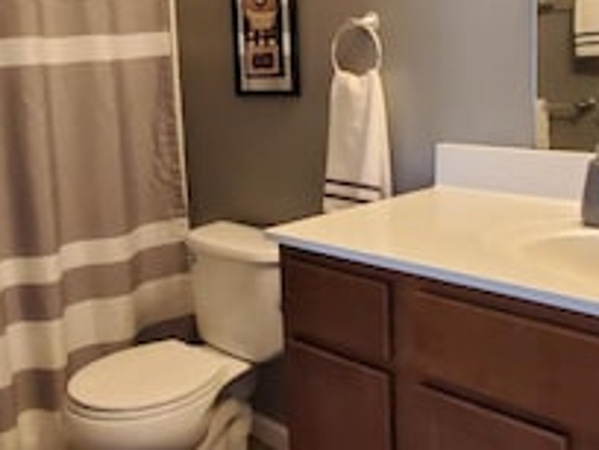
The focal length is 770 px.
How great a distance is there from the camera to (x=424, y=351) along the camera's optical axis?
4.22 ft

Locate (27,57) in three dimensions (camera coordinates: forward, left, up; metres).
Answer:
(2.07, 0.76, 0.47)

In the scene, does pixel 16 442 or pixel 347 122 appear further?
pixel 16 442

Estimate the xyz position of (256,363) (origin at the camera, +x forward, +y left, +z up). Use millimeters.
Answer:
(2075, 119, -355)

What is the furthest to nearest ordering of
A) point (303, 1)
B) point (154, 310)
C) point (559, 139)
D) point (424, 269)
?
point (154, 310) > point (303, 1) > point (559, 139) > point (424, 269)

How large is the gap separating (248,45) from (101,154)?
21.9 inches

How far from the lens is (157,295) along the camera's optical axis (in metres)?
2.49

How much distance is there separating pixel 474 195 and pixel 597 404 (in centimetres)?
69

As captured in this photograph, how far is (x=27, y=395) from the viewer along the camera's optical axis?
88.3 inches

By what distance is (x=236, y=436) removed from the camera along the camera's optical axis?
220 centimetres

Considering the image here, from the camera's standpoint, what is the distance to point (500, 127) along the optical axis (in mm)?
1704

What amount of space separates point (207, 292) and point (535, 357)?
1175 mm

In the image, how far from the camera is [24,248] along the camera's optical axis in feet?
7.14

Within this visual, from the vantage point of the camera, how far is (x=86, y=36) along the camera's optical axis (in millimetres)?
2189

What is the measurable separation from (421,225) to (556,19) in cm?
53

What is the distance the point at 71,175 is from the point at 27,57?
37 centimetres

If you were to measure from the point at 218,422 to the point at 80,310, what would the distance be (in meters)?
0.55

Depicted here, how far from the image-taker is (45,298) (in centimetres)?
220

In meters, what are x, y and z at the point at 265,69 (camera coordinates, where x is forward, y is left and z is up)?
(2.13, 0.10, 0.44)

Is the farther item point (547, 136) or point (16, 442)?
point (16, 442)

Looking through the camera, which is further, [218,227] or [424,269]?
[218,227]

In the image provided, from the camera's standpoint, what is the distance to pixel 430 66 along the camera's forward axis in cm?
178

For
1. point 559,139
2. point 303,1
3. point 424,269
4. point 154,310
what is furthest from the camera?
point 154,310
